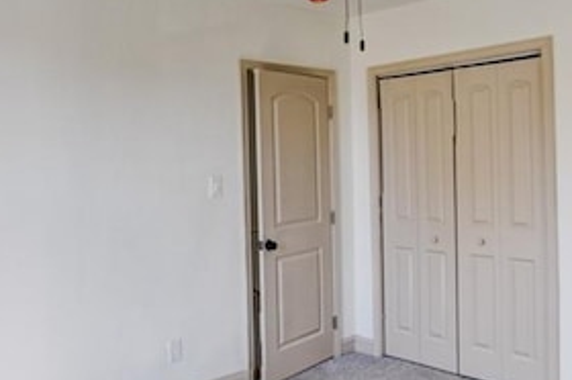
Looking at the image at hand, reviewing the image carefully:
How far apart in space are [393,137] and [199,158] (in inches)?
58.8

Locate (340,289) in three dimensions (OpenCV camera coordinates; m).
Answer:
(0.40, 0.71, 4.54)

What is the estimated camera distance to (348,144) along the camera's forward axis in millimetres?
4592

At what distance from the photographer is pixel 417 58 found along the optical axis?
418 cm

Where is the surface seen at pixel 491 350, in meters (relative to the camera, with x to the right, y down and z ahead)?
(1.30, 1.01, 3.96)

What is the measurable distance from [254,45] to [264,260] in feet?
4.57

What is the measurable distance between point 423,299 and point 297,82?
1.73m

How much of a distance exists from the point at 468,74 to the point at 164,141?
6.56 feet

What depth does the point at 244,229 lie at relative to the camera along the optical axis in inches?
154

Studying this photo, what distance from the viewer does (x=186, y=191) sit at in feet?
11.9

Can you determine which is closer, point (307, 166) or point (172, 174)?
point (172, 174)

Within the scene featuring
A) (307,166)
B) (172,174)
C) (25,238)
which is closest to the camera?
(25,238)

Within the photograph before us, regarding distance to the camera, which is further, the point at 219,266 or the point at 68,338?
the point at 219,266

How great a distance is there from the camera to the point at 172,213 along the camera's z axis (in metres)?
3.57

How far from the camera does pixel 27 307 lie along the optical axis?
9.91 feet

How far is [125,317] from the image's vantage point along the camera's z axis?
3382 mm

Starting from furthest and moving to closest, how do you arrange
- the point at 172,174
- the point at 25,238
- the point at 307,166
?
the point at 307,166 → the point at 172,174 → the point at 25,238

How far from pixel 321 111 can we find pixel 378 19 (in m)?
0.80

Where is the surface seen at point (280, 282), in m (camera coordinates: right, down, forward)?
(-0.03, 0.60, 4.06)

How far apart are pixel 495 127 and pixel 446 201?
59 centimetres

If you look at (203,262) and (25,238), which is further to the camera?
(203,262)

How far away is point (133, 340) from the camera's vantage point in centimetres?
342

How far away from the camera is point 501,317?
3.90 m
